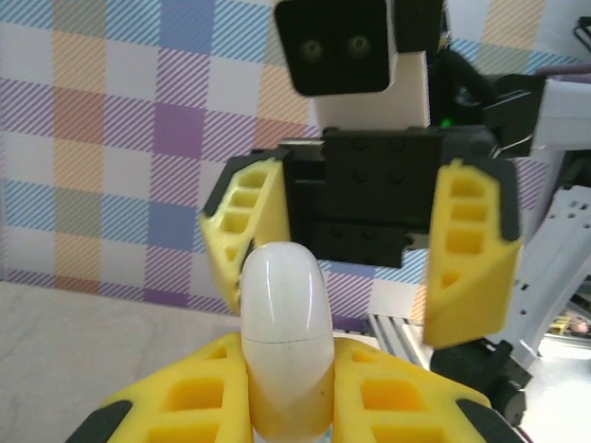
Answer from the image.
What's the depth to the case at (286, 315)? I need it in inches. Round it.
3 inches.
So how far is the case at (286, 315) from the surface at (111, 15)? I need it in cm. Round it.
70 centimetres.
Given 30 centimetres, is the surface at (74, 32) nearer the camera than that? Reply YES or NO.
NO.
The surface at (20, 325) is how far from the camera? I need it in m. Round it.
0.53 metres.
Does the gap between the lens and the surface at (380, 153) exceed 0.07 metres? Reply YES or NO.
YES.
